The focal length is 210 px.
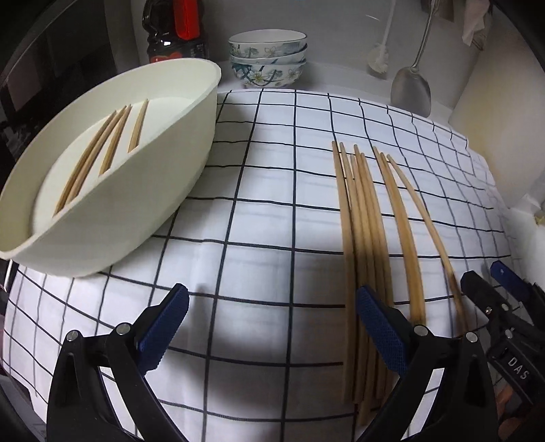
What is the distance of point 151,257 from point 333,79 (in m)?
0.41

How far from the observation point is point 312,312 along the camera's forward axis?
0.12m

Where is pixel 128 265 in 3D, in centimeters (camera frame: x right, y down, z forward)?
(-10.9, 2.9, 12.9)

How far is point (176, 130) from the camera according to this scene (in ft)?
0.31

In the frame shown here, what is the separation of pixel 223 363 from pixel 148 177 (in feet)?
0.37

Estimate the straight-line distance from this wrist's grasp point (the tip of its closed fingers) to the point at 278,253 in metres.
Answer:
0.02

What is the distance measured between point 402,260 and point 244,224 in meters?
0.13

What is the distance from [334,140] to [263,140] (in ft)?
0.27

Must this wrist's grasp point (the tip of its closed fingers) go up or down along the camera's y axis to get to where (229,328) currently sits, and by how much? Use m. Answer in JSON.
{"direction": "down", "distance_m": 0.027}

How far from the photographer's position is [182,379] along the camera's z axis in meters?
0.09

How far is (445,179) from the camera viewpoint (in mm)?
204

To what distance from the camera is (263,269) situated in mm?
136

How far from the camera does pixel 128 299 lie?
0.12m

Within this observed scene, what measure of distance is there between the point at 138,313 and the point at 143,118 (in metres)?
0.22

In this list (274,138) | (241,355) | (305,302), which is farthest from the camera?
(274,138)

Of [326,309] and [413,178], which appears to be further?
[413,178]

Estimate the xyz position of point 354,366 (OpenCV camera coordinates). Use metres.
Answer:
(0.052, 0.089, 0.104)

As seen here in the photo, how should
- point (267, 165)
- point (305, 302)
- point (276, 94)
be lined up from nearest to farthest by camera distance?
point (305, 302) < point (267, 165) < point (276, 94)

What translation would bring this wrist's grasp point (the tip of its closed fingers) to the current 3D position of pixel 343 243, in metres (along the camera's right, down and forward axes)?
(0.053, -0.023, 0.018)

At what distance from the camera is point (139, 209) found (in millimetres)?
103

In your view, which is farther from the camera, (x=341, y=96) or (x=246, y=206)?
(x=341, y=96)

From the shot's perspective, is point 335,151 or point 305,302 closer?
point 305,302

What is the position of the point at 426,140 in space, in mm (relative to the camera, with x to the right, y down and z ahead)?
(235, -134, 235)

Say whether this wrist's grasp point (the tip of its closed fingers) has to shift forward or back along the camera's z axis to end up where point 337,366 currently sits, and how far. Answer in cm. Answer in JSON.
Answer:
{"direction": "back", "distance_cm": 2.6}

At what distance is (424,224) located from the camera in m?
0.16

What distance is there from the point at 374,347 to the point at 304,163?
0.17 meters

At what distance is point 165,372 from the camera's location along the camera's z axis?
0.09m
